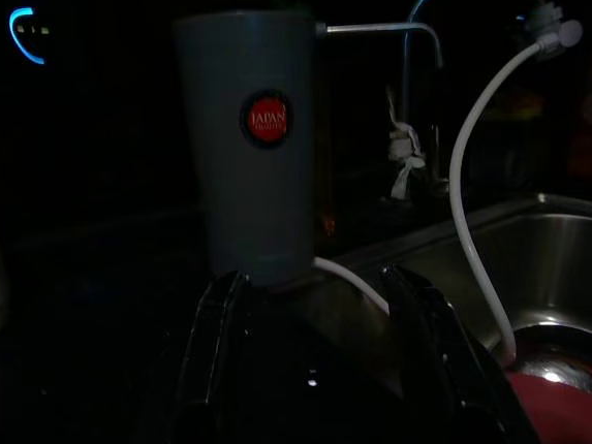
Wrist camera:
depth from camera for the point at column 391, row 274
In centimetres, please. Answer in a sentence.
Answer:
The point at column 391, row 274 is at a depth of 10.2 centimetres.
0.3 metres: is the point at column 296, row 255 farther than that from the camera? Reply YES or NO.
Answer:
YES.
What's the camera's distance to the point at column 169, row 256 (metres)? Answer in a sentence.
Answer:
From where the picture was taken, the point at column 169, row 256 is about 0.450 metres away.
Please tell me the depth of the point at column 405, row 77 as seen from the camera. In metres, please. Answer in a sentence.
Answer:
The distance from the camera to the point at column 405, row 77 is 0.535 metres.
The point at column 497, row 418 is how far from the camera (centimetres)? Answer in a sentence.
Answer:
Along the camera's viewing axis, the point at column 497, row 418 is 6.3 centimetres out.
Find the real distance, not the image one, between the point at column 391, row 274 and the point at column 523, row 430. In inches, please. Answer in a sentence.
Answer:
The direct distance between the point at column 391, row 274 and the point at column 523, row 430 works out to 1.7 inches.
